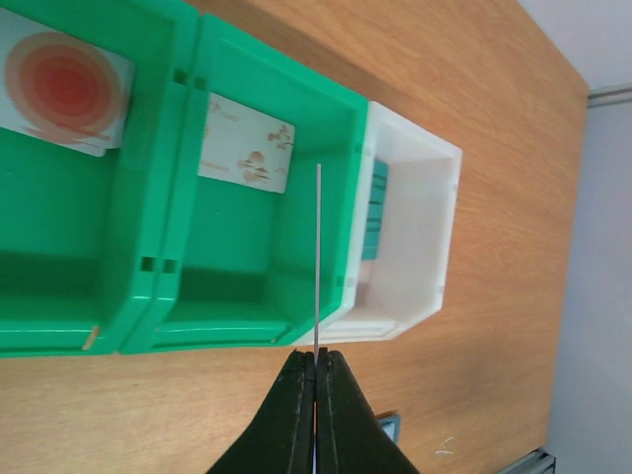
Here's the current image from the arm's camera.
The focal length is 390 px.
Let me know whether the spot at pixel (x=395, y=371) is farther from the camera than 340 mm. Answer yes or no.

yes

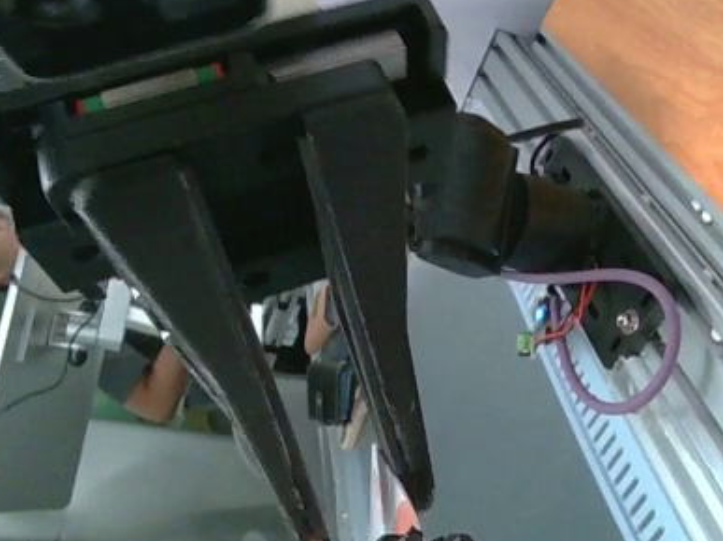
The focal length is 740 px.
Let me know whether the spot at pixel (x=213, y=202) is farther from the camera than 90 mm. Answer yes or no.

yes

